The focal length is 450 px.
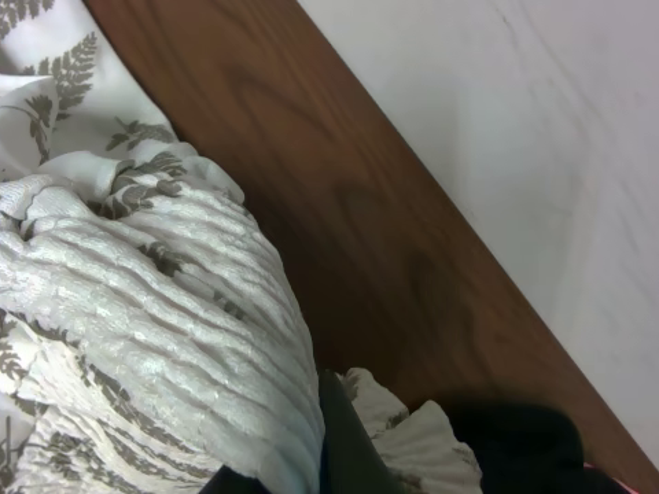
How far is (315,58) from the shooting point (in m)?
0.422

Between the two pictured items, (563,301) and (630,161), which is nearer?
(630,161)

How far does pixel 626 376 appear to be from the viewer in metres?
0.462

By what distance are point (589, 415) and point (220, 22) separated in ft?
1.773

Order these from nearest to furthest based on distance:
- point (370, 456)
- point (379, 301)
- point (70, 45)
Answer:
point (370, 456)
point (70, 45)
point (379, 301)

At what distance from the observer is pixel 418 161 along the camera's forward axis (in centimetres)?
45.4

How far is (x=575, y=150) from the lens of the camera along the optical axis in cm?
34.8

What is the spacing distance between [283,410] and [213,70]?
1.168 feet

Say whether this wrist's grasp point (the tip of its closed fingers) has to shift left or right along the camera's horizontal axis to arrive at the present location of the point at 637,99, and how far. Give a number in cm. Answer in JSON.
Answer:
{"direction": "right", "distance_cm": 20.8}

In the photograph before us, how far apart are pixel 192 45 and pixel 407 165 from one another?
22.5 centimetres

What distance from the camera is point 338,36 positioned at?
1.370 feet

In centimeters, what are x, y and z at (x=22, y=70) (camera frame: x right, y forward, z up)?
(-21.9, 30.3, 12.6)

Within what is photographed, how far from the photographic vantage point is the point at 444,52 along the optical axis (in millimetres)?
361

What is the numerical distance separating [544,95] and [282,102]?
210mm

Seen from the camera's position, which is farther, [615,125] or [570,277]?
[570,277]

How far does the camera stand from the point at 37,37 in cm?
31.1

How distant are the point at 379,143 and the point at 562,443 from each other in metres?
0.332

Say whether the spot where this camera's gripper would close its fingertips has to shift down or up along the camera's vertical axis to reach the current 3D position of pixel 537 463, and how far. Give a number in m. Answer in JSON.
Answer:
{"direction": "down", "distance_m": 0.161}

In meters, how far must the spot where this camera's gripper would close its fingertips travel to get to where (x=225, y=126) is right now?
0.312

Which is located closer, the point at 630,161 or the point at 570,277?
the point at 630,161

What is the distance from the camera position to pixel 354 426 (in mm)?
69

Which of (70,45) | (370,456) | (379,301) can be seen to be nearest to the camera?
(370,456)

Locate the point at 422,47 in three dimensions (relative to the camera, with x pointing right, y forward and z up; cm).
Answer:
(7.6, 37.1, 16.6)

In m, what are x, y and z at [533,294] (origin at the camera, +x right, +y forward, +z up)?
(0.210, 0.471, -0.049)

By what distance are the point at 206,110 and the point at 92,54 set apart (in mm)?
92

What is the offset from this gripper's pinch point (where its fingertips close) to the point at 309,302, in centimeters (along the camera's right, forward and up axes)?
(-1.1, 27.1, -1.1)

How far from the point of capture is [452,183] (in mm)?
443
